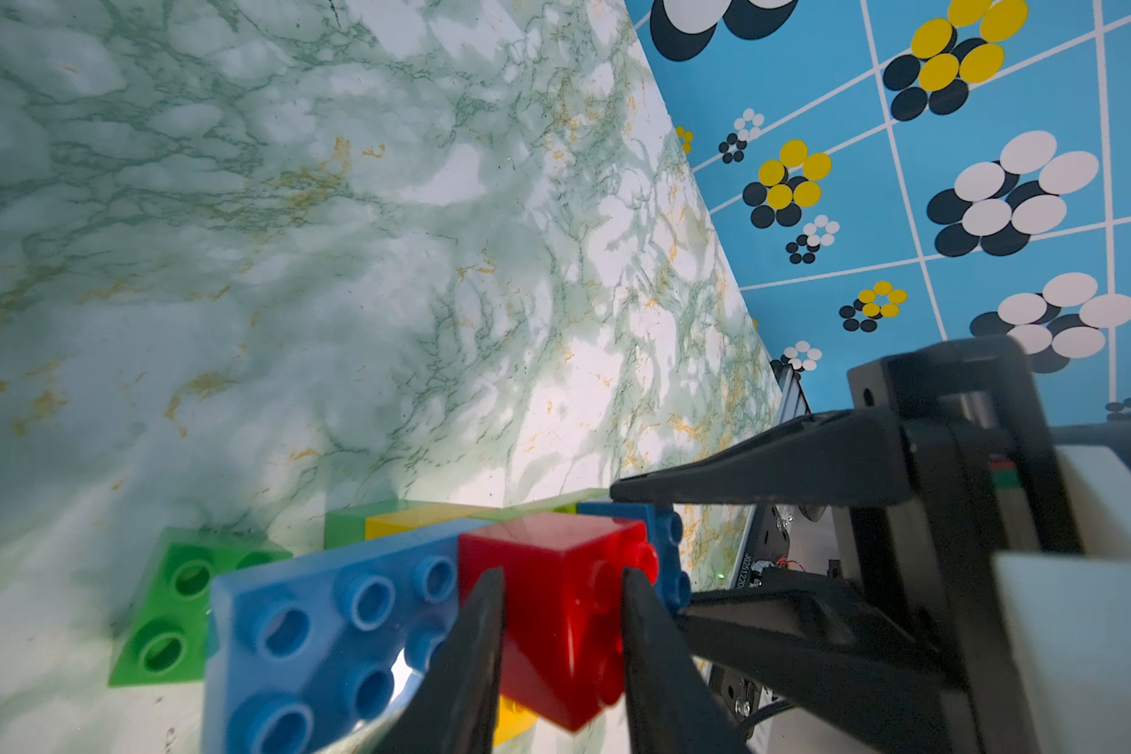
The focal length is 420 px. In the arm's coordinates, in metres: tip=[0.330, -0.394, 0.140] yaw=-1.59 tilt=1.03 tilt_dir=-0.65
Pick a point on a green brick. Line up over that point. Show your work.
Green brick: at (163, 642)
Spot straight below the gripper: (552, 593)
Error right in the image ≈ -0.059 m
Error up in the image ≈ -0.015 m
Image right, in the arm's axes = (cos(yaw), sin(yaw)) = (cos(-1.59), sin(-1.59)) = (-0.019, -1.000)
Image up, in the arm's axes = (-sin(yaw), cos(yaw)) = (1.000, -0.019)
Move = error right × image right + error up × image up = -0.059 × (-0.019, -1.000) + (-0.015) × (1.000, -0.019) = (-0.014, 0.059) m
New position = tip + move = (0.330, -0.394) + (-0.014, 0.059) = (0.316, -0.335) m
Distance to move = √((-0.014)² + 0.059²) = 0.061 m
Lined up to begin with (within 0.02 m)? 0.061 ≥ 0.02, so no
